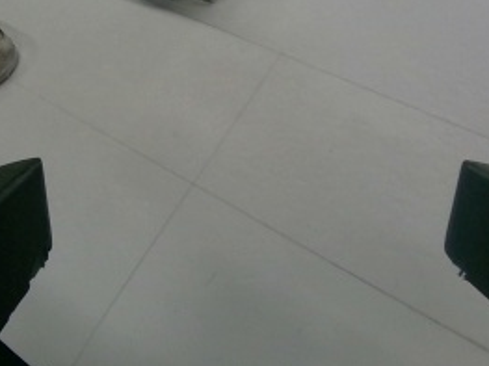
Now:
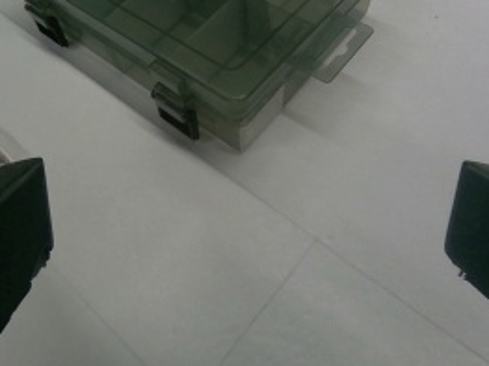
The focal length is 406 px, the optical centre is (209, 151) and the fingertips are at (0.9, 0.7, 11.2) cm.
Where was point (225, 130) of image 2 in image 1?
out of view
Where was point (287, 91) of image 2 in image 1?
out of view
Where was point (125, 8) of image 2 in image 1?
out of view
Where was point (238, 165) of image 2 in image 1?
[211, 13]
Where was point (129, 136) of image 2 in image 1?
[113, 7]
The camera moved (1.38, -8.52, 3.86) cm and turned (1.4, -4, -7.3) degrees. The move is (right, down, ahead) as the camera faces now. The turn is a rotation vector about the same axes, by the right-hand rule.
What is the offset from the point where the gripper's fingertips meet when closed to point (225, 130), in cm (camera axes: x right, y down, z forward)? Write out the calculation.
Match in image 1: out of view, so can't triangulate
Depth by eye: about 20.2 cm
Right of the camera = (x - centre x) * depth / focal length = (225 - 209) * 20.2 / 406 = 0.8 cm
Down from the camera = (y - centre y) * depth / focal length = (130 - 151) * 20.2 / 406 = -1.0 cm
Offset = (right, down, depth) - fingertips = (0.8, -1.0, 20.2) - (0.9, 0.7, 11.2) = (-0.1, -1.7, 9.0) cm
Between the fingers? no
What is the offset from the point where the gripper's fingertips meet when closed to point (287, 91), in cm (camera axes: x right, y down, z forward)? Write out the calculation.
Match in image 1: out of view, so can't triangulate
Depth by eye: about 21.5 cm
Right of the camera = (x - centre x) * depth / focal length = (287 - 209) * 21.5 / 406 = 4.1 cm
Down from the camera = (y - centre y) * depth / focal length = (91 - 151) * 21.5 / 406 = -3.2 cm
Offset = (right, down, depth) - fingertips = (4.1, -3.2, 21.5) - (0.9, 0.7, 11.2) = (3.2, -3.9, 10.3) cm
Between the fingers? no
